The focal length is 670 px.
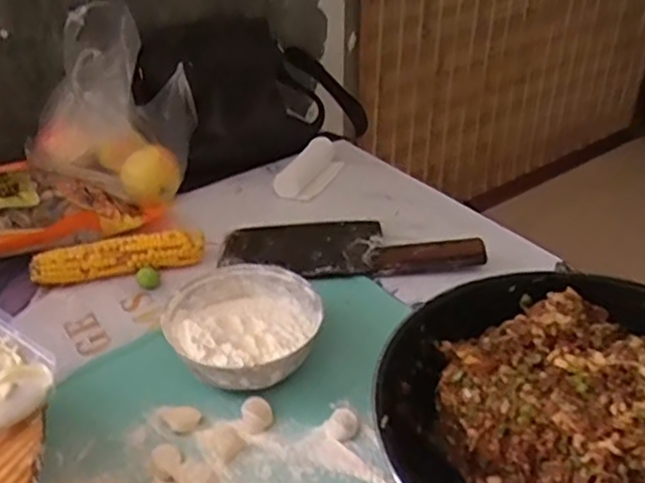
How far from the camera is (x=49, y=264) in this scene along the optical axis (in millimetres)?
723

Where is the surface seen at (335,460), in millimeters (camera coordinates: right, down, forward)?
(10, 177, 552)

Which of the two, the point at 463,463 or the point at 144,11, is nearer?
the point at 463,463

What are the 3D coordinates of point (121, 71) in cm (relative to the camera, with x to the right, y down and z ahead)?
(-26.2, -22.1, 85.7)

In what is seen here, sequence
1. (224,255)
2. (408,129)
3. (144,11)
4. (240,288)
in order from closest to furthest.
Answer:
(240,288) → (224,255) → (144,11) → (408,129)

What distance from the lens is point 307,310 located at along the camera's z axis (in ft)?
2.142

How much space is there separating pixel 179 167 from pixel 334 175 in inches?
8.85

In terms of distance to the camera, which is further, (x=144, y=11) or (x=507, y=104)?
(x=507, y=104)

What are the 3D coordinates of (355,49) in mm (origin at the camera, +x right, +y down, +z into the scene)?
(61, -357, 1251)

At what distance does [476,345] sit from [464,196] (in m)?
1.470

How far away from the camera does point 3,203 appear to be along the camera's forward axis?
757 millimetres

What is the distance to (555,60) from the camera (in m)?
1.959

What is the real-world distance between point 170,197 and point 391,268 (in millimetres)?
329

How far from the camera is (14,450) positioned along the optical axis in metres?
0.411

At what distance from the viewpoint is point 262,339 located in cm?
61.4

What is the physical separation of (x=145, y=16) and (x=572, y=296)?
708 mm

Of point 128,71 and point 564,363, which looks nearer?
point 564,363

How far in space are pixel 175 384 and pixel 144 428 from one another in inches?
2.02

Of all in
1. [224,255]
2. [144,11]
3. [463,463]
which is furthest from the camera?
[144,11]

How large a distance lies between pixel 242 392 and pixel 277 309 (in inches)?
3.85

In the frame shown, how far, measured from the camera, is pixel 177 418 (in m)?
0.575

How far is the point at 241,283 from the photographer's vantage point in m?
0.683

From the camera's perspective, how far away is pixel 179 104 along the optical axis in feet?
2.851
